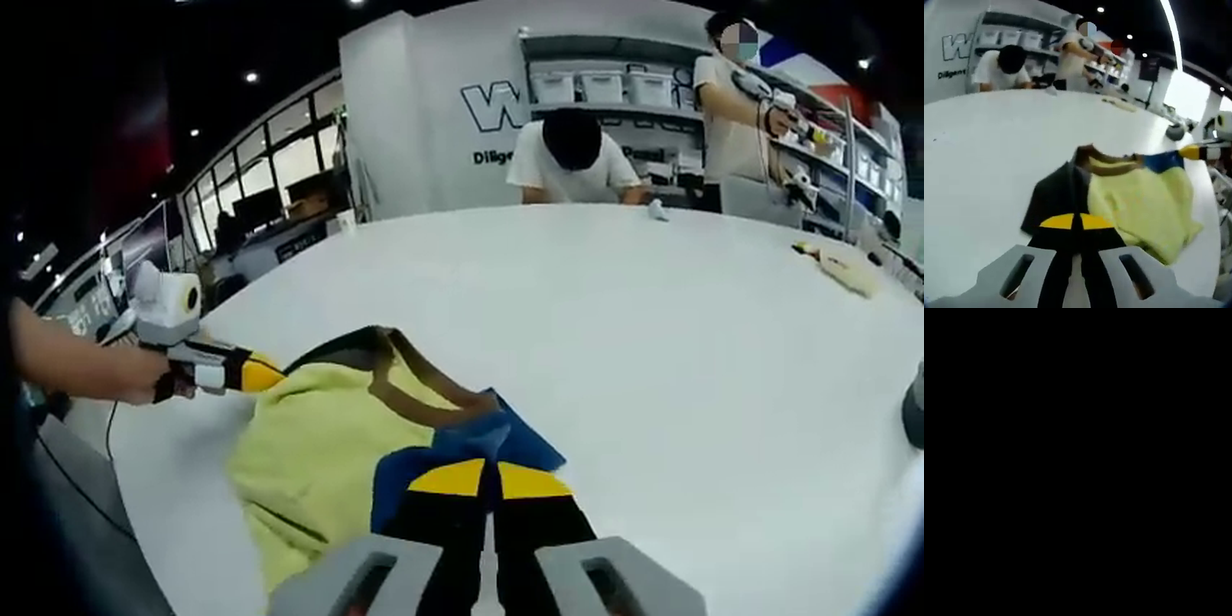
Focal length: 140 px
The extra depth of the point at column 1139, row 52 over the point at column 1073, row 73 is 98.1 inches.
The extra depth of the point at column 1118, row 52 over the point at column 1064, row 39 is 100.2 inches.
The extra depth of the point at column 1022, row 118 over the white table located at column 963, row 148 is 7.1 inches.
